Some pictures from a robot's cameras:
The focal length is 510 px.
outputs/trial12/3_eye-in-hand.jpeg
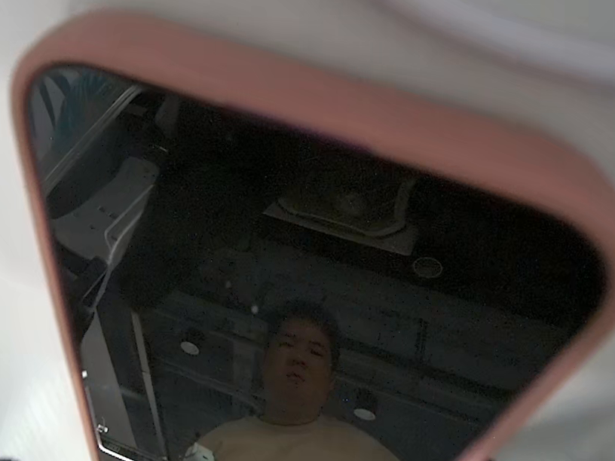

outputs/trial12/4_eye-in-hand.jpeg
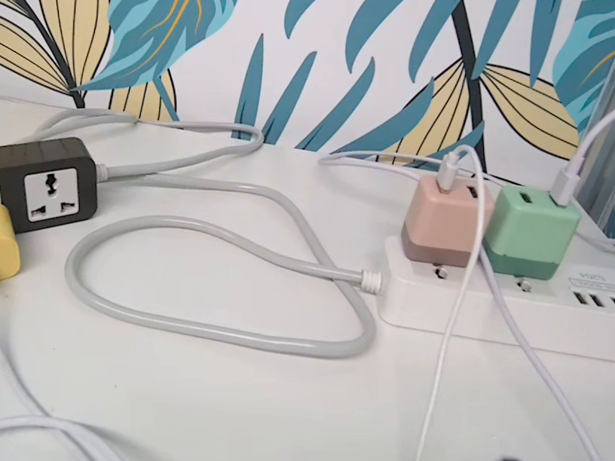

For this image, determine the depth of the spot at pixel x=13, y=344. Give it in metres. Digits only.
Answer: 0.257
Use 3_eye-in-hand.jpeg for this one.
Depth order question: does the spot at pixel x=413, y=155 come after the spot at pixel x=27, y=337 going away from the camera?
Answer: no
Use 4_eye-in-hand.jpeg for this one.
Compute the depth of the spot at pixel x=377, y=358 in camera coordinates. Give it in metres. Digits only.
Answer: 0.305
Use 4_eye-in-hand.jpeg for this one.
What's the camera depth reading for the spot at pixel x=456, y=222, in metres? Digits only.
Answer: 0.313
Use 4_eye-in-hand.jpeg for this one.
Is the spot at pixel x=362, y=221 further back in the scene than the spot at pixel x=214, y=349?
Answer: yes
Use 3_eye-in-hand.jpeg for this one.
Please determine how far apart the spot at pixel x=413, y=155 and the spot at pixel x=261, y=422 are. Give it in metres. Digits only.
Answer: 0.062
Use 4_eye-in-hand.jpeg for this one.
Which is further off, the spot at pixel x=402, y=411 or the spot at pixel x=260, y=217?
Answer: spot at pixel x=260, y=217
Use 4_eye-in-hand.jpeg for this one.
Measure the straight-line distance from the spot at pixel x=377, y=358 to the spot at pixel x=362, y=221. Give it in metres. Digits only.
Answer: 0.144
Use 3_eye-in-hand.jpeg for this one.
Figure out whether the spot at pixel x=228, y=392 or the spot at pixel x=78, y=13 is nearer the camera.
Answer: spot at pixel x=78, y=13
